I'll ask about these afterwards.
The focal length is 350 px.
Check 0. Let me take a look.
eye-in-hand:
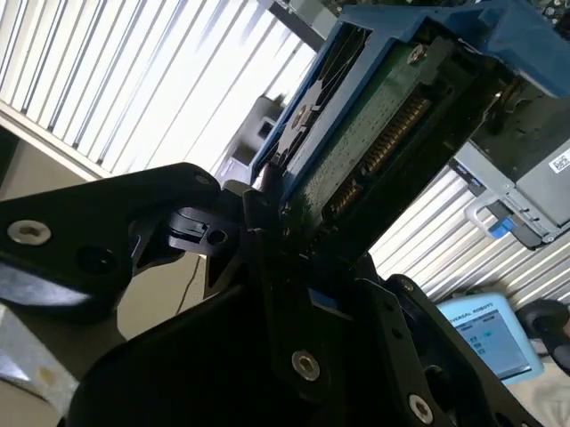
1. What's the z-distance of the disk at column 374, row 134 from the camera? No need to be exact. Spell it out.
Ten centimetres
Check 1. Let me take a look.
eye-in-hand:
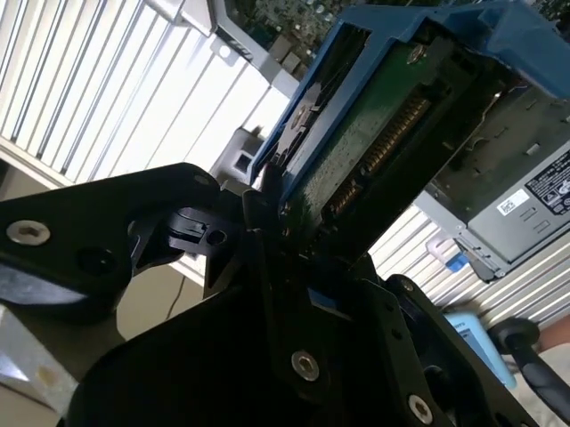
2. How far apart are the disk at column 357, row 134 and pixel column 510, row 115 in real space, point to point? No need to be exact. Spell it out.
Thirty-six centimetres
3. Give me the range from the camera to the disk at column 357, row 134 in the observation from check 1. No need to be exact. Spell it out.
Eleven centimetres
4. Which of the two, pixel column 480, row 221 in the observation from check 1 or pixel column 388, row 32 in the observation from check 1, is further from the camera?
Pixel column 480, row 221 in the observation from check 1
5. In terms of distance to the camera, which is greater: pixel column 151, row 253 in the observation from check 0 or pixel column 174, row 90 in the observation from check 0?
Pixel column 174, row 90 in the observation from check 0
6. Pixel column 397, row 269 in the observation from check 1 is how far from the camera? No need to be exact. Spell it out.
Fifty-six centimetres
